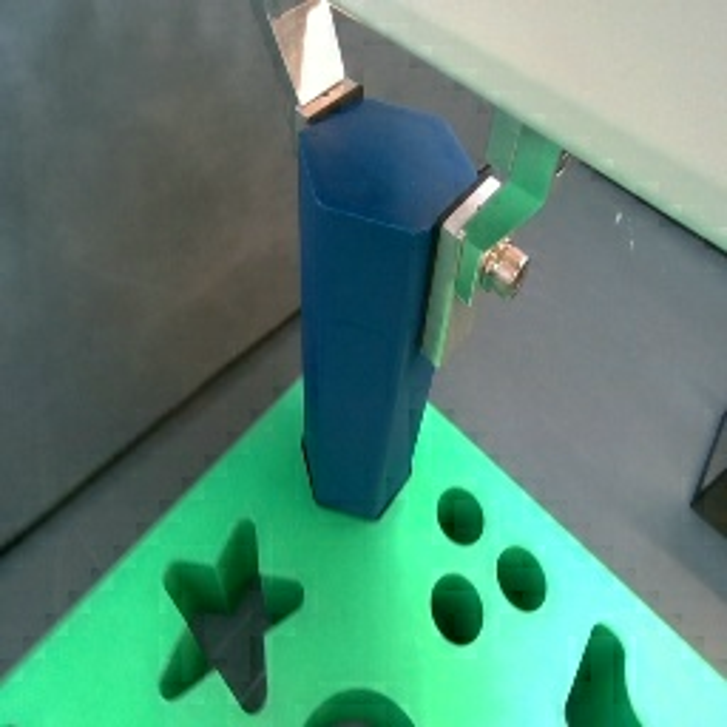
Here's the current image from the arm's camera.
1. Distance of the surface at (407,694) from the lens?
16.4 cm
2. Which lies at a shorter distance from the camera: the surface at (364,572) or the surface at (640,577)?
The surface at (364,572)
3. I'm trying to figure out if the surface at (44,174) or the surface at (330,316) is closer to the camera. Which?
The surface at (330,316)
